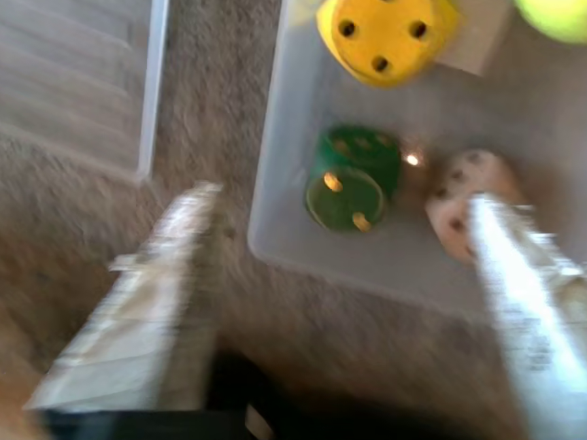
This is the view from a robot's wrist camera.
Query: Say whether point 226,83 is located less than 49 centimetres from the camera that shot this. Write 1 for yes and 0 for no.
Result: 1
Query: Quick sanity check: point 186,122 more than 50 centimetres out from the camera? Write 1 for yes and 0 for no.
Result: 0
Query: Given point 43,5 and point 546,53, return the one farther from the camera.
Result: I think point 43,5.
